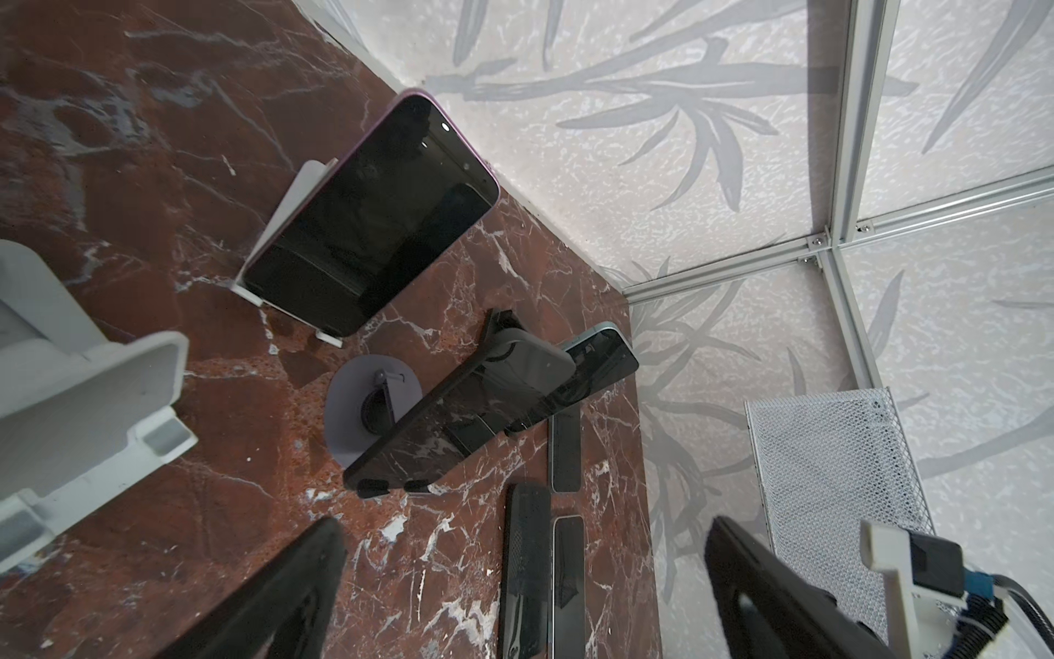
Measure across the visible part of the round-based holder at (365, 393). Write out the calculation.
Real size ≈ 7.9 cm
Edges: (324, 436), (403, 361)
Size in the image = √((403 − 324)² + (436 − 361)²) = 109 px
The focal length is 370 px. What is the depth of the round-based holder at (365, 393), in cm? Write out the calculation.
Depth = focal length × real size ÷ size in the image = 370 × 7.9 ÷ 109 = 26.8 cm
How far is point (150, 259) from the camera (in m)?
0.197
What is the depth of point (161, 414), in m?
0.177
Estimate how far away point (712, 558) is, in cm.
9.2
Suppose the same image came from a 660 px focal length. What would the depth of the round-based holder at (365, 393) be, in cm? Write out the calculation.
Depth = focal length × real size ÷ size in the image = 660 × 7.9 ÷ 109 = 47.8 cm
